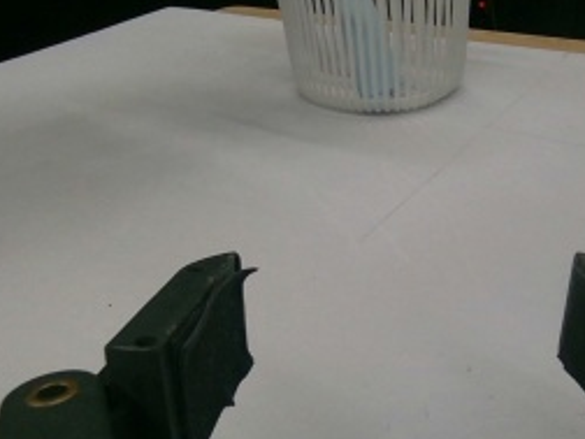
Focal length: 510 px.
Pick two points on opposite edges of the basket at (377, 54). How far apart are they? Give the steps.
Actual span: about 11.9 cm
Opposite edges: (289, 54), (465, 54)
Apparent span = 465 - 289 = 176 px
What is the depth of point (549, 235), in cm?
22.4
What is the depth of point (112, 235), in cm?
25.2
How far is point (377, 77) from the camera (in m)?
0.312
